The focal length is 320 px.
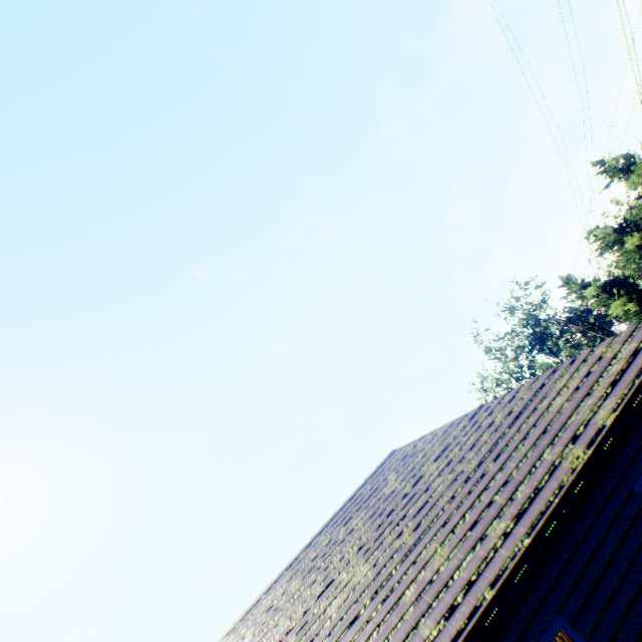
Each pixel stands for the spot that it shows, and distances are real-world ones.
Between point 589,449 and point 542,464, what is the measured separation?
2.57 feet

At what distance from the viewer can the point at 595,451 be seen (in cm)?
507

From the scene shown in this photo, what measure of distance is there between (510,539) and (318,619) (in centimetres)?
454

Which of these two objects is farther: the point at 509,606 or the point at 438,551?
the point at 438,551

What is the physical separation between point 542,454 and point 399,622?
145 inches

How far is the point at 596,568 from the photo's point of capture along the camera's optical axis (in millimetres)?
4379

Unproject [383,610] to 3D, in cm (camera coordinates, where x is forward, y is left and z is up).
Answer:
(557, -109, -502)

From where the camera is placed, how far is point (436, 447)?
903cm

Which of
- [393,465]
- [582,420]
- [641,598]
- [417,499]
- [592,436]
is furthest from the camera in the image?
[393,465]

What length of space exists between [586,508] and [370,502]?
575 centimetres

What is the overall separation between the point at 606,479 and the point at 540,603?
2.09 metres

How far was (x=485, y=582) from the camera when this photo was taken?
4.58 metres

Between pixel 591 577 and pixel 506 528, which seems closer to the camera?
pixel 591 577

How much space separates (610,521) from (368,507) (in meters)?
5.87

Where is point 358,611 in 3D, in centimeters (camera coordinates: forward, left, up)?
(601, -70, -544)

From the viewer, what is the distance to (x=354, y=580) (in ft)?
22.6

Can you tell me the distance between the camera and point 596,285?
27.8m

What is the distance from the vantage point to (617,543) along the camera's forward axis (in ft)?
14.7

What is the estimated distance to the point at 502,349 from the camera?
1661 inches

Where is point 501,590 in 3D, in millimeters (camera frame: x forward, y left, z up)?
(4379, -2456, -3674)

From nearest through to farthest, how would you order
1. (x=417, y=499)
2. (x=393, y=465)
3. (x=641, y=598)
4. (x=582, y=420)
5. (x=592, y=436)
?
(x=641, y=598), (x=592, y=436), (x=582, y=420), (x=417, y=499), (x=393, y=465)

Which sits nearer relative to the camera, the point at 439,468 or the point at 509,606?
the point at 509,606

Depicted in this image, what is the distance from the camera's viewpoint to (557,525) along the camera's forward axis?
4.48m
